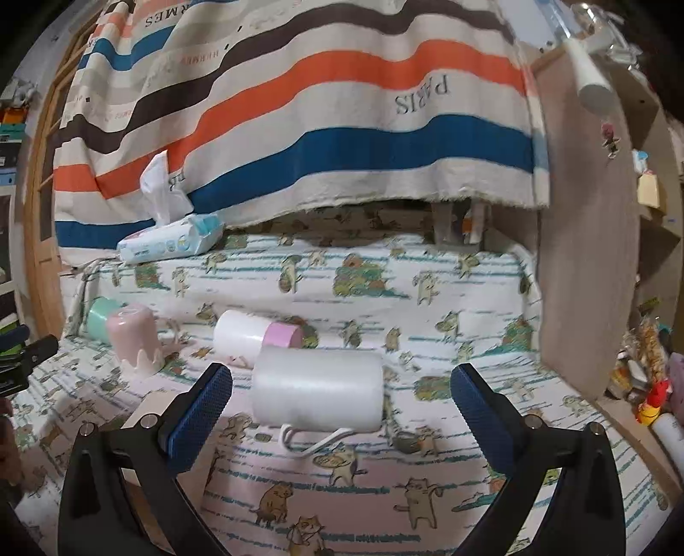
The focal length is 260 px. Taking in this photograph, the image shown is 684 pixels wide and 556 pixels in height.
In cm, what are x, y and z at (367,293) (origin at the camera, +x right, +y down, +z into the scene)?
(3.5, 0.6, 37.4)

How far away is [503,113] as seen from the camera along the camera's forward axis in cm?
25.4

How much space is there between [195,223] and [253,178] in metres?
0.12

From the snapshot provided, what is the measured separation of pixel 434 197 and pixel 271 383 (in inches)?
11.93

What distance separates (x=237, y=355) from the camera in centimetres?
31.3

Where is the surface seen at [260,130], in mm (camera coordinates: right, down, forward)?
(-134, -260, 360)

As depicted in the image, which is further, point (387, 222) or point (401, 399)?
point (387, 222)

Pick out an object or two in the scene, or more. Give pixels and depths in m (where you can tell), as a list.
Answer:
- board (589, 239)
- white mug (317, 391): 0.200 m

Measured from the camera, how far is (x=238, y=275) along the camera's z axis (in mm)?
375

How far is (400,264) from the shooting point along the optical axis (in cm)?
36.6

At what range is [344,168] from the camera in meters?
0.32

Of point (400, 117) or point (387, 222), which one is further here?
point (387, 222)

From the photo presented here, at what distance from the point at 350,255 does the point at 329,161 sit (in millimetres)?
135

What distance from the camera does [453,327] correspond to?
38.3cm

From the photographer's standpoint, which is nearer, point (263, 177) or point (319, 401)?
point (319, 401)

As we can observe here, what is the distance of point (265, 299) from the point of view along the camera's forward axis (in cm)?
37.5

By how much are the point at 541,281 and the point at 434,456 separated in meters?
0.33

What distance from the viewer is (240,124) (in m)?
0.36
